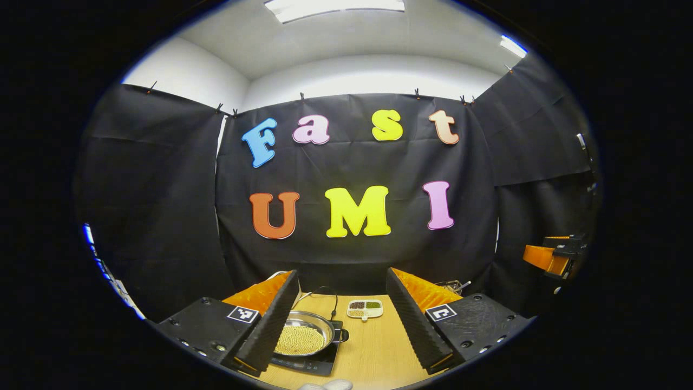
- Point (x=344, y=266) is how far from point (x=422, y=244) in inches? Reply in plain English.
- Around 16.9 inches.
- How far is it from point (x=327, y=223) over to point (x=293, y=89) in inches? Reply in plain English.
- They're about 60.2 inches apart.
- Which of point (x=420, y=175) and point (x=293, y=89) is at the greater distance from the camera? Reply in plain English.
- My answer is point (x=293, y=89).
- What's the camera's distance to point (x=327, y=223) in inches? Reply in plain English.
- 34.4 inches or so.
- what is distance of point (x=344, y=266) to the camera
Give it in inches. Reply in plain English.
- 33.4 inches from the camera.
